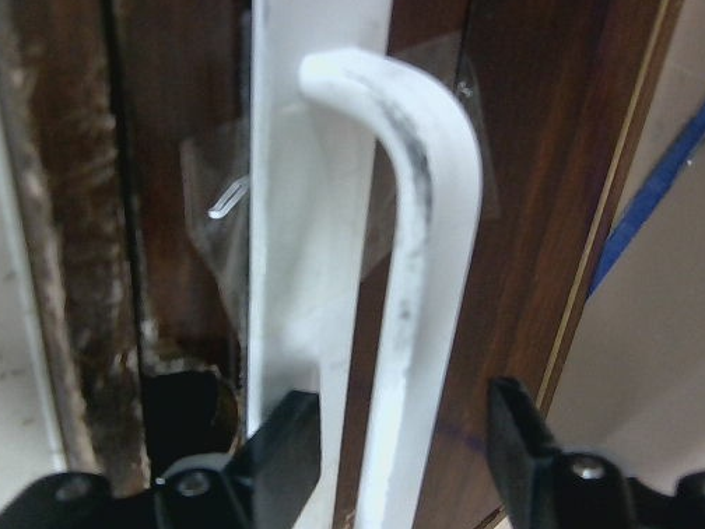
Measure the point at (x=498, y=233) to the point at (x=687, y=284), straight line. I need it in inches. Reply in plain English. Going straight from the point at (x=498, y=233) to the point at (x=687, y=284) covers 3.7 in.
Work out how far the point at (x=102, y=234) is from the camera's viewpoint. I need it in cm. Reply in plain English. Looking through the camera, the point at (x=102, y=234) is about 9.9 cm away.
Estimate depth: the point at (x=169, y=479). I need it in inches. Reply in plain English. Along the camera's viewing axis, the point at (x=169, y=479) is 4.2 in out.
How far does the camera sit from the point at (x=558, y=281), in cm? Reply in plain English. The point at (x=558, y=281) appears at a camera distance of 24.4 cm.
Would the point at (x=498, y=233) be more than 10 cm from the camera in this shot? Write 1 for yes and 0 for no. 1
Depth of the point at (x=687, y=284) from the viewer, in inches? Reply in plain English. The depth of the point at (x=687, y=284) is 9.4 in.
